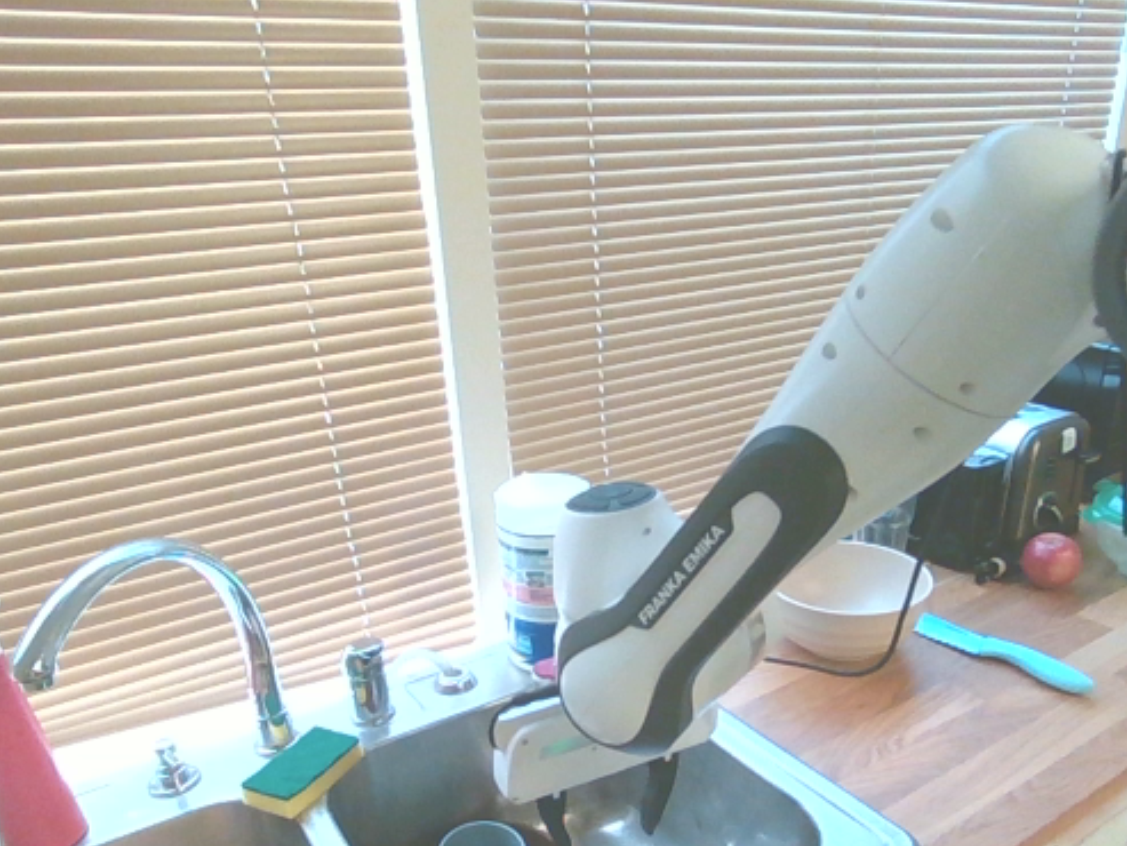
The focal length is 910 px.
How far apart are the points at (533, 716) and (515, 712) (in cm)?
1.8
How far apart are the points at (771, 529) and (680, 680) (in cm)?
11.6
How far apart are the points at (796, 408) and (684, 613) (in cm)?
13.4
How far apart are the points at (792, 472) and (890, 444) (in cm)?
5.2
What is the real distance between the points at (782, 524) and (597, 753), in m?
0.349
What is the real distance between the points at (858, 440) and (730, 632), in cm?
13.0
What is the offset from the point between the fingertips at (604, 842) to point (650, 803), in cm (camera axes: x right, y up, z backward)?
4.1, 4.1, 1.6
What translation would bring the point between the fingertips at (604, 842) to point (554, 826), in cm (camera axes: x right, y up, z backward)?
-4.6, 3.1, 5.1
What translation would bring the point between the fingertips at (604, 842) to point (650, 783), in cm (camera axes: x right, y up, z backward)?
4.0, 6.3, 2.7
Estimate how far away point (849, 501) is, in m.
0.483
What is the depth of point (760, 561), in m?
0.498
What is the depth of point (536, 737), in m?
0.731
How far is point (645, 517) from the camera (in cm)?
66.2
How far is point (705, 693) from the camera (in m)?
0.585
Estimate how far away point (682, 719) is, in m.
0.565
